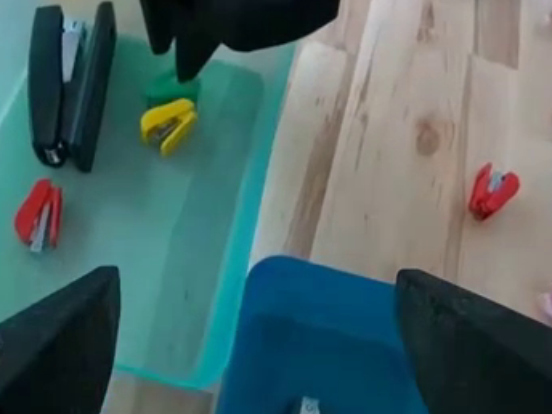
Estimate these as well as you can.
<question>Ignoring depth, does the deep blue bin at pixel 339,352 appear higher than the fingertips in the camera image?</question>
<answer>No.</answer>
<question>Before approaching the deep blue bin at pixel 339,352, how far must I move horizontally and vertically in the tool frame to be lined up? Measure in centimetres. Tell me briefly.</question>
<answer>Go 6.5 cm right and 13.1 cm down.</answer>
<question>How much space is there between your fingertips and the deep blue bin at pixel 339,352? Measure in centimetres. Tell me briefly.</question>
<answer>I estimate 22.4 cm.</answer>
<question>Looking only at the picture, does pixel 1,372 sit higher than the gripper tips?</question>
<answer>No.</answer>
